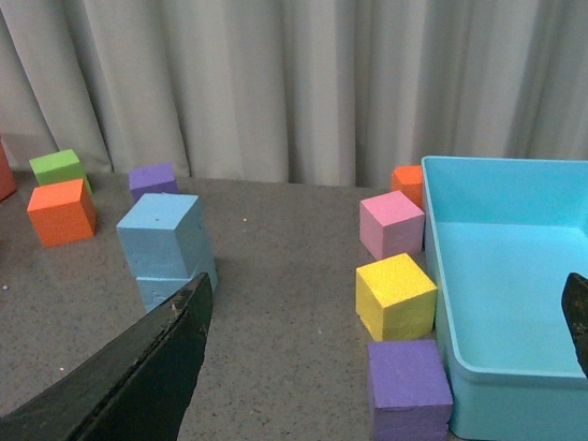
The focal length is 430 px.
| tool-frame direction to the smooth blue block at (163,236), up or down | down |
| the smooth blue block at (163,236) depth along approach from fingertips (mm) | 240 |
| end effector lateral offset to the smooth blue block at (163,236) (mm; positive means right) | -174 |
